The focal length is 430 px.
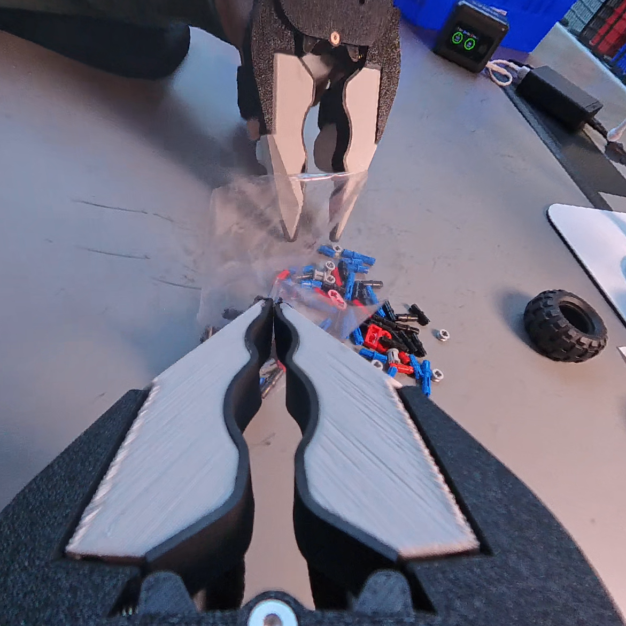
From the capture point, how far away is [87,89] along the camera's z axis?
314 millimetres

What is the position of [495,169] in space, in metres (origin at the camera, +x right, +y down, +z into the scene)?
(0.187, -0.145, 0.480)

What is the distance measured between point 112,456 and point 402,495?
0.171 feet

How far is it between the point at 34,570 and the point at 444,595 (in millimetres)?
57

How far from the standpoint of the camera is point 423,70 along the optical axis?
580 mm

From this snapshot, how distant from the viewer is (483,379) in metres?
0.283

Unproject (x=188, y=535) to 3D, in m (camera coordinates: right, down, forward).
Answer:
(-0.019, 0.034, 0.062)

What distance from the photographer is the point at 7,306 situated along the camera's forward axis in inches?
7.60

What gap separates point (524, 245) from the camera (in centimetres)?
40.7

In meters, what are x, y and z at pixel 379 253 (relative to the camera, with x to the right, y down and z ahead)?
(0.047, -0.041, 0.323)

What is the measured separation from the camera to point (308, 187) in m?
0.269

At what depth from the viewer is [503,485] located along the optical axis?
7.5cm

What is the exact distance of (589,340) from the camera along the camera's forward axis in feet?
1.004

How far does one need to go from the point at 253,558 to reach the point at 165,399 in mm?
115

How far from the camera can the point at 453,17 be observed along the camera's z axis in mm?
601
